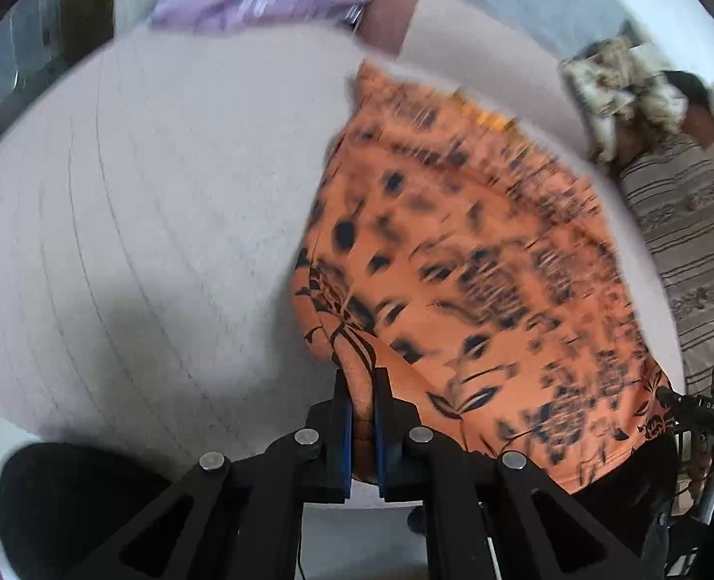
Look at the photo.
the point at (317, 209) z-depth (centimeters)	24.0
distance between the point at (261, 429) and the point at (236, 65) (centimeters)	48.1
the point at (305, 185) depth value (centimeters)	25.9
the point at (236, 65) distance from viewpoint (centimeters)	34.3
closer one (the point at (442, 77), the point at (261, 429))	point at (261, 429)
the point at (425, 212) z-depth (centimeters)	25.8
